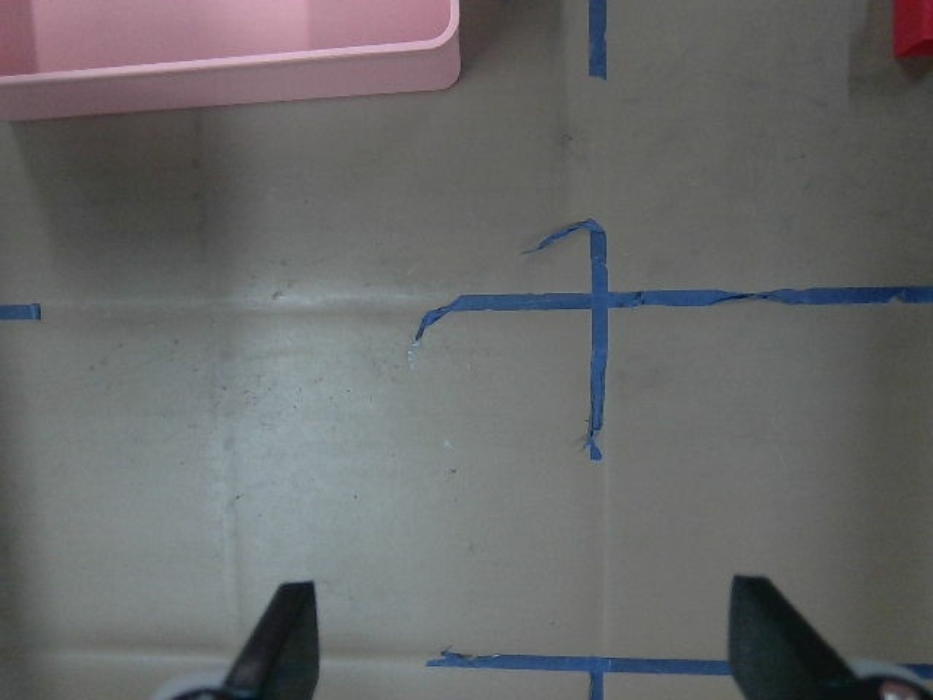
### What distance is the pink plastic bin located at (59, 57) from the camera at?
around 17.1 inches

